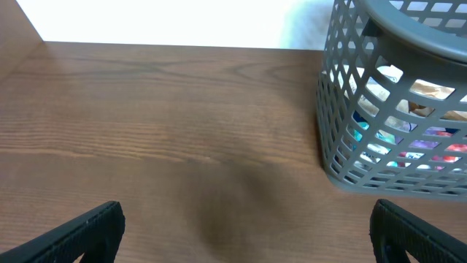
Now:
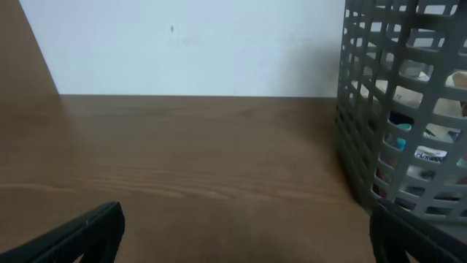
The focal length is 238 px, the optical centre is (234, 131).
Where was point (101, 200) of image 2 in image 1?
[119, 165]
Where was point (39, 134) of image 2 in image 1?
[41, 94]
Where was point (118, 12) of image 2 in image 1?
out of view
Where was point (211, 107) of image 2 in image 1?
[203, 61]
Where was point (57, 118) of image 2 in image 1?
[53, 75]
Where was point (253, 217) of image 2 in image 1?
[240, 179]
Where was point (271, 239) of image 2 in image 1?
[253, 197]
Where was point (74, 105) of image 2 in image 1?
[64, 57]
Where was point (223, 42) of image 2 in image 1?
out of view
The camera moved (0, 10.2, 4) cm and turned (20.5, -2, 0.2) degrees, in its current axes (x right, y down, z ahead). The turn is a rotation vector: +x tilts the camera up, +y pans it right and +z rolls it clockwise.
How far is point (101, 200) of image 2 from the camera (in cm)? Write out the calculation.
Match in image 1: (119, 165)
Lens distortion: small
With the camera's turn undone = (119, 165) rotated by (-20.5, 2, -0.2) degrees = (116, 260)
Shift in y = 260 − 200 = 60 px
Pixels from centre = 260 − 131 = 129 px
Depth = (focal length × move down − pixels from centre × move ahead) ÷ shift = (238 × 10.2 − 129 × 4) ÷ 60 = (2427.6 − 516) ÷ 60 = 1911.6 ÷ 60 = 31.9 cm
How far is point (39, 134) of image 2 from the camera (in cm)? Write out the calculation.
Match in image 1: (41, 94)
Lens distortion: small
With the camera's turn undone = (41, 94) rotated by (-20.5, 2, -0.2) degrees = (53, 181)
Shift in y = 181 − 134 = 47 px
Pixels from centre = 181 − 131 = 50 px
Depth = (focal length × move down − pixels from centre × move ahead) ÷ shift = (238 × 10.2 − 50 × 4) ÷ 47 = (2427.6 − 200) ÷ 47 = 2227.6 ÷ 47 = 47.4 cm
